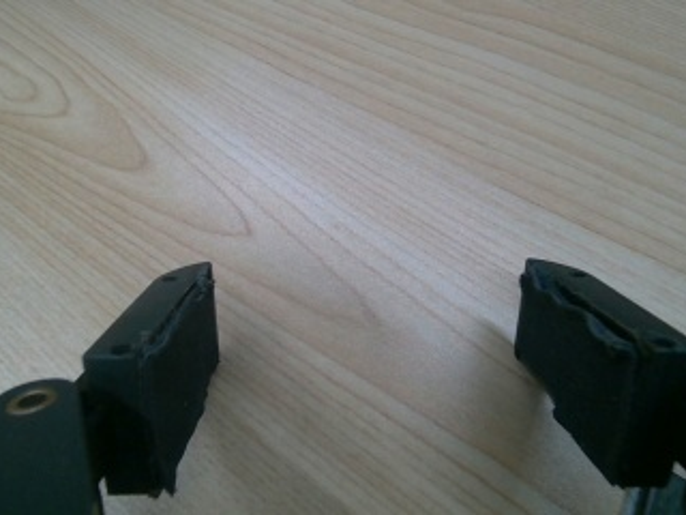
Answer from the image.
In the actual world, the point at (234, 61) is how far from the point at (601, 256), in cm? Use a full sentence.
Taking depth into account, the point at (234, 61) and the point at (601, 256) are 12.7 cm apart.
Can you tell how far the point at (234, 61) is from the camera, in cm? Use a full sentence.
The estimated depth of the point at (234, 61) from the camera is 15.6 cm.
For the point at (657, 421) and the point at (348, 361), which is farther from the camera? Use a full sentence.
Between the point at (657, 421) and the point at (348, 361), the more distant from the lens is the point at (348, 361).
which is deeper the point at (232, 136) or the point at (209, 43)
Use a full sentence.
Between the point at (232, 136) and the point at (209, 43), the one lying at greater depth is the point at (209, 43).
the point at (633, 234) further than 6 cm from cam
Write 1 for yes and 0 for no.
1
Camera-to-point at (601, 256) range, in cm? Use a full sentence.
Looking through the camera, the point at (601, 256) is about 12.0 cm away.
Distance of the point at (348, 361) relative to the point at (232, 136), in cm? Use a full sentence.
As the crow flies, the point at (232, 136) to the point at (348, 361) is 7.6 cm.
